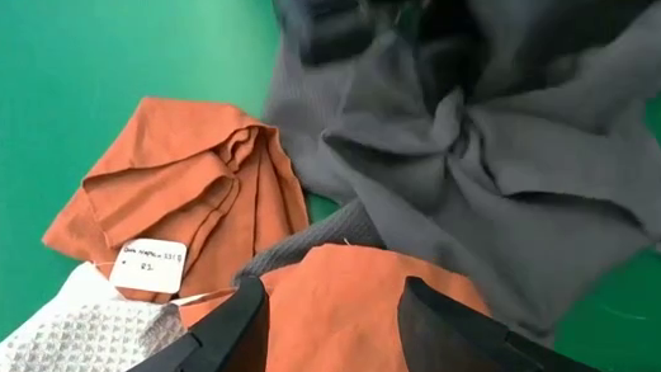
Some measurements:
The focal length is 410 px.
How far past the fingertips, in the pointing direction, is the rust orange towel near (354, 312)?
6.7 centimeters
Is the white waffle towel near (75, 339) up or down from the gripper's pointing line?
Down
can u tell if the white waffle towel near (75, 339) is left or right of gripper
Left
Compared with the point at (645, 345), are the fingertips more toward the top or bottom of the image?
Top
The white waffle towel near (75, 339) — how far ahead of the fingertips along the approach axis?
12.5 centimeters
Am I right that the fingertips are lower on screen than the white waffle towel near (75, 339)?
No
